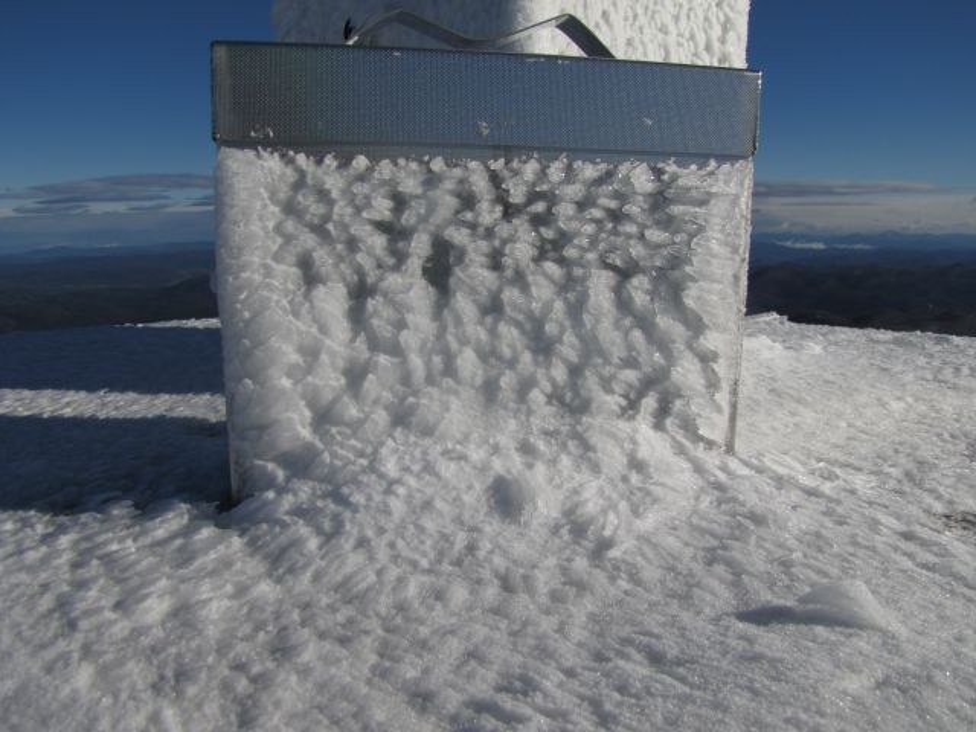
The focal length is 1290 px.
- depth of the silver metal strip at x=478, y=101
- Roughly 8.0 ft.
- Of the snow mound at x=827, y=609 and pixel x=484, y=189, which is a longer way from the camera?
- Pixel x=484, y=189.
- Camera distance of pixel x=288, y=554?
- Roughly 7.1 ft.
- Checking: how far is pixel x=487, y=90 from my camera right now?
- Roughly 8.0 ft.
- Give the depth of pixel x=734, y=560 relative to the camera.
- Roughly 6.9 ft.
